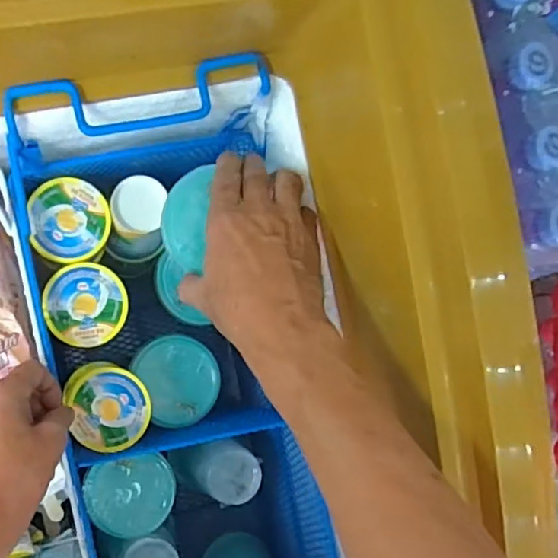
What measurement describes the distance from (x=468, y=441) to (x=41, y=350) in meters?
0.324

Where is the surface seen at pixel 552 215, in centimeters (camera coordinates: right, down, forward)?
(19.6, -4.3, 50.0)

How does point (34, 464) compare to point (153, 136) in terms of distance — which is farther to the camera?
point (153, 136)

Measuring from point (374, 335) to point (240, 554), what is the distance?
351 millimetres

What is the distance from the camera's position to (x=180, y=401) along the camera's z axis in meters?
0.564

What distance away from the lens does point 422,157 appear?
1.237 feet

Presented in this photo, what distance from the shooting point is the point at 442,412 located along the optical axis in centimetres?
38.4

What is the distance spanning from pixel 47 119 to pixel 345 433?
0.298 m

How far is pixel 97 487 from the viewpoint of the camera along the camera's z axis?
530 millimetres

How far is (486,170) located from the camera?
0.378 meters

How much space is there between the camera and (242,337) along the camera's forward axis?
1.208 ft

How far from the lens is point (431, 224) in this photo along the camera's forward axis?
0.375 m

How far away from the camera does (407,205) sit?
14.88 inches

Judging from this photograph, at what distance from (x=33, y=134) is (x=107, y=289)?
5.94 inches

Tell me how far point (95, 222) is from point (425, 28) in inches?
11.55

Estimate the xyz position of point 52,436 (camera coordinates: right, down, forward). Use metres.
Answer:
(-0.165, 0.115, 0.397)

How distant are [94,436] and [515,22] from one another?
0.479 metres

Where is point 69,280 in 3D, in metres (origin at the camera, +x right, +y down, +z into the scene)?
(-0.188, 0.002, 0.498)

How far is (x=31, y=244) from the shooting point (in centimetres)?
48.6
